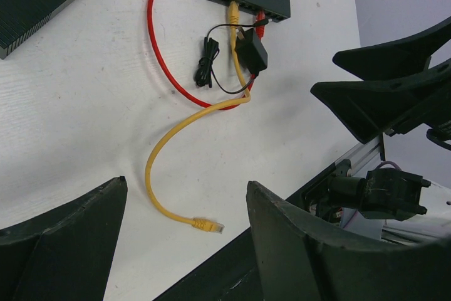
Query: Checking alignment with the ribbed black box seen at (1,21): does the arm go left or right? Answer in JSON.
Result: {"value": "left"}
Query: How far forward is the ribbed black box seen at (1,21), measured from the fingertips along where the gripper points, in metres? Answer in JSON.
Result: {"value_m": 0.119}
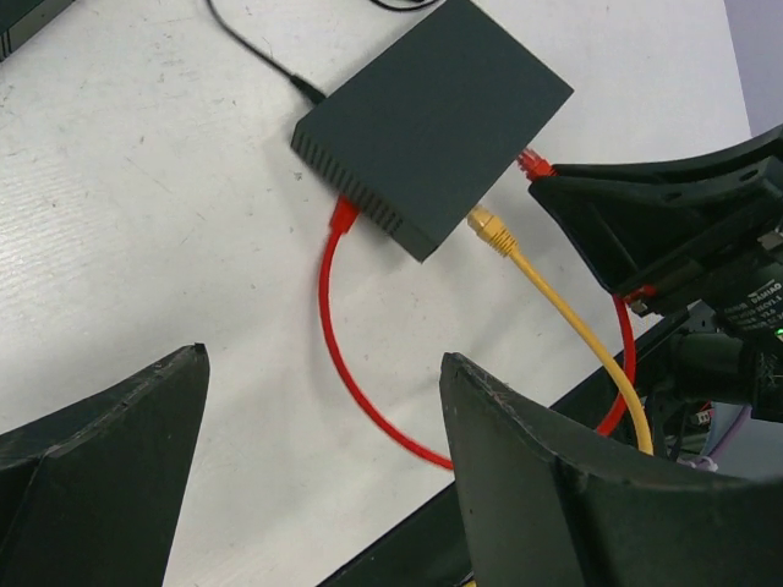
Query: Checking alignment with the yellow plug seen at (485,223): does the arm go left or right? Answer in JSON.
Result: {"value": "right"}
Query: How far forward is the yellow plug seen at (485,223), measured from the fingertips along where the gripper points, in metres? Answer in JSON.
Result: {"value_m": 0.138}
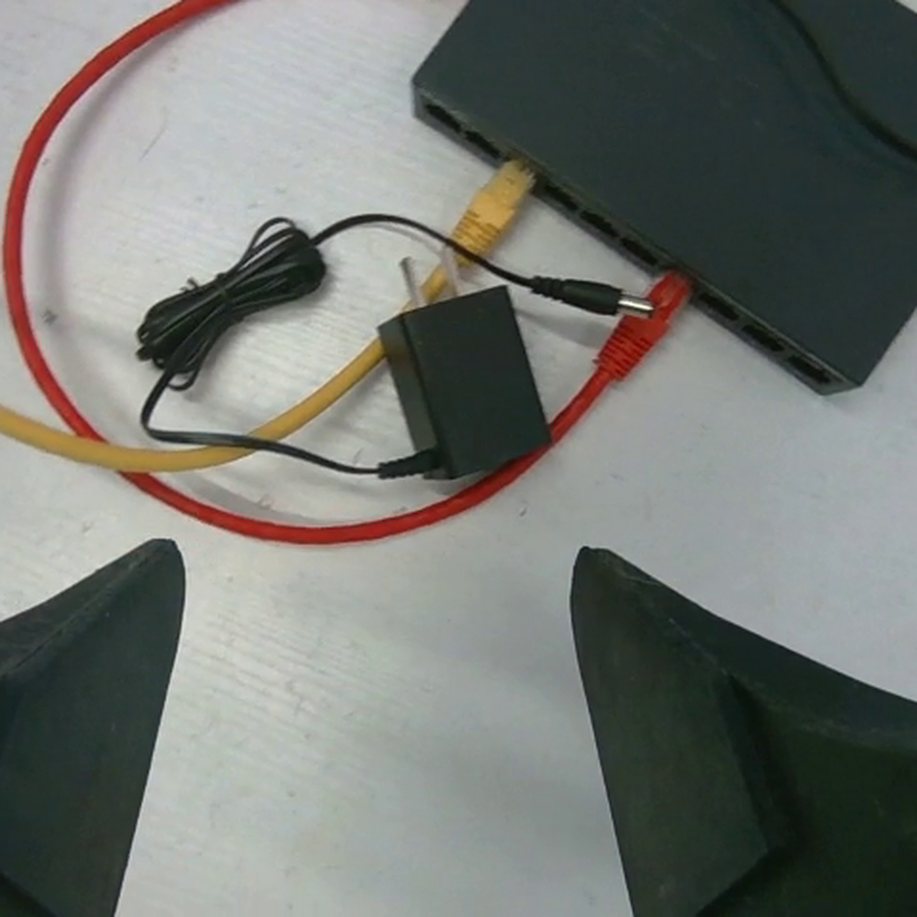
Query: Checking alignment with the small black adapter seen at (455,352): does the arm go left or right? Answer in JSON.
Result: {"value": "right"}
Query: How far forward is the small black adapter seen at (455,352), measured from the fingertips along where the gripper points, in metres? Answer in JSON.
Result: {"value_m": 0.088}
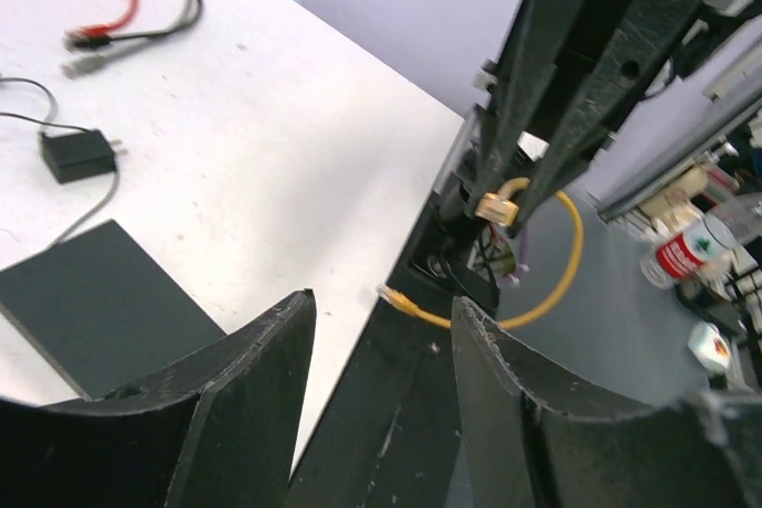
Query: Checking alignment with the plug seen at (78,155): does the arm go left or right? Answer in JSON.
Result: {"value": "left"}
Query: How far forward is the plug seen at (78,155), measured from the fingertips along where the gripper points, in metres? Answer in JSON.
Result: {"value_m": 0.242}
